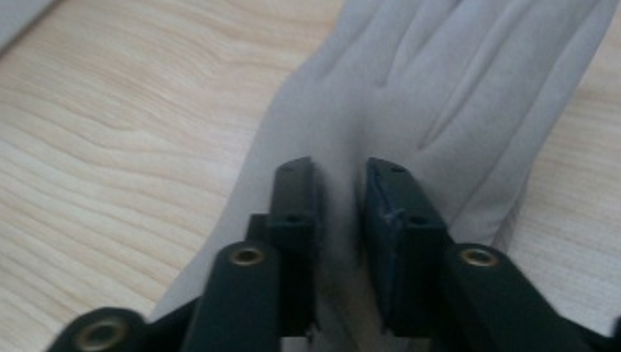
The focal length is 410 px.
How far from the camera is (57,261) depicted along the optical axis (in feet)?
0.481

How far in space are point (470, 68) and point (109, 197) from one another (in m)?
0.136

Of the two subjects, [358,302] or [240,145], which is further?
[240,145]

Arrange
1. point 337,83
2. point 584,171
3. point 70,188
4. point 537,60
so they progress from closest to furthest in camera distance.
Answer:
point 537,60
point 337,83
point 584,171
point 70,188

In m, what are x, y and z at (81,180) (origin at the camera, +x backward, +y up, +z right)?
(-0.164, -0.002, -0.094)

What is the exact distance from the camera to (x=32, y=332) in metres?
0.134

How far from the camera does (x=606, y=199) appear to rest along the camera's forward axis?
13.4 centimetres

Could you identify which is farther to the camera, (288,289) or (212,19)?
(212,19)

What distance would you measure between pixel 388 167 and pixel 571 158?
0.290 ft

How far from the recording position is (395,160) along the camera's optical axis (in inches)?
3.92

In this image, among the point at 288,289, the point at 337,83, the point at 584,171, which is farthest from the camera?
the point at 584,171

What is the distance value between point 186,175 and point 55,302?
6.3 centimetres

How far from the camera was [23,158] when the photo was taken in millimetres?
173

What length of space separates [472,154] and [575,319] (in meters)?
0.064

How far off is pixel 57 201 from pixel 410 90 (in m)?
0.143

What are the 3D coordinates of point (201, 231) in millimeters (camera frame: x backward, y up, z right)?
(-146, -20, -40)

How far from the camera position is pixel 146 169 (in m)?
0.162

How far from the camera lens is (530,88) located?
0.307ft

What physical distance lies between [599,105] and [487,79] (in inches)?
3.36

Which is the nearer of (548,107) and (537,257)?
(548,107)

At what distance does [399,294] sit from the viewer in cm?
7.4

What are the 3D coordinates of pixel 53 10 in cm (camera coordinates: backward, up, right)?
(-22.5, 9.4, -14.6)

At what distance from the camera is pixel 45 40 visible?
0.212m
